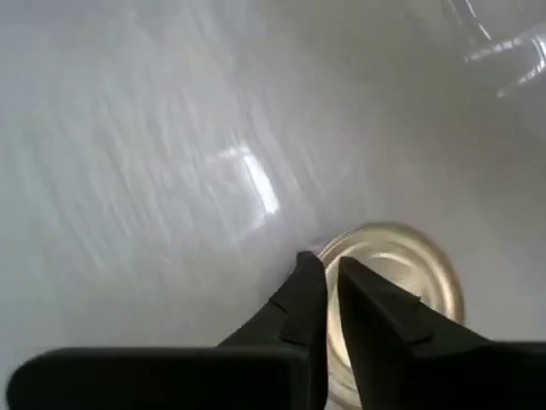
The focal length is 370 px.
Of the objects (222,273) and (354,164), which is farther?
(354,164)

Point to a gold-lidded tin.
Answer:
(398, 273)

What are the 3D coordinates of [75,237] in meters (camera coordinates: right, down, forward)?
(-0.090, 0.015, 0.176)

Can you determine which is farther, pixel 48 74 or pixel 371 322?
pixel 48 74

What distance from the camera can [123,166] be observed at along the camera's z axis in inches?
7.31

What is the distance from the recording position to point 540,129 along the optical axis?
0.852ft

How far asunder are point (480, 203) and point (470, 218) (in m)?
0.014

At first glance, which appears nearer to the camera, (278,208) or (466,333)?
(466,333)

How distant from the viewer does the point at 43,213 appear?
6.87 inches

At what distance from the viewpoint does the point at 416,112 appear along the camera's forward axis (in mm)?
234

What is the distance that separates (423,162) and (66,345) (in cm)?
21.6

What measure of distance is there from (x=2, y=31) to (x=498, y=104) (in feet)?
0.974

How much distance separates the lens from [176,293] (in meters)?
0.183

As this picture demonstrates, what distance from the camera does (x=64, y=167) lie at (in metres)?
0.179

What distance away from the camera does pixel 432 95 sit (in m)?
0.239

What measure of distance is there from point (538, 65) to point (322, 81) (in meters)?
0.186

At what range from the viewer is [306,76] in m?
0.218

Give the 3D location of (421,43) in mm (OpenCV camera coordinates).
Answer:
(101, -109, 243)
